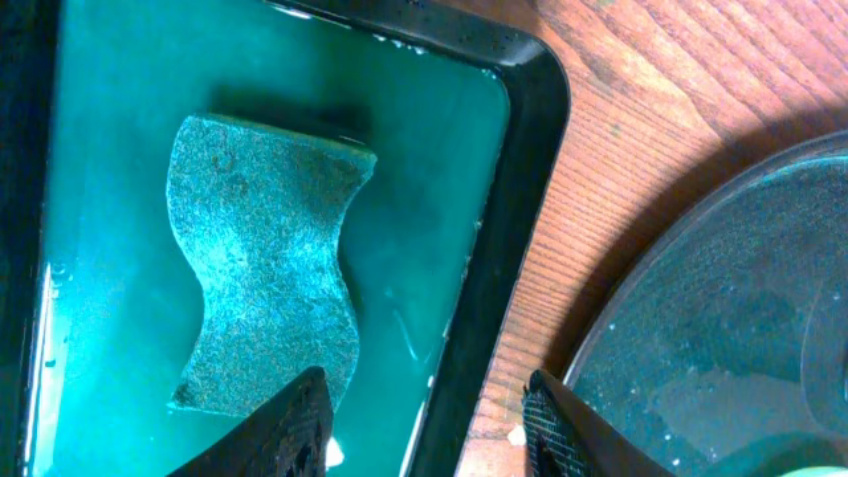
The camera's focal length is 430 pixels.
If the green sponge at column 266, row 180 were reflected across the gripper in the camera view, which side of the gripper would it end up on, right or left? right
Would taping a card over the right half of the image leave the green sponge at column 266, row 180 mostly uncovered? yes
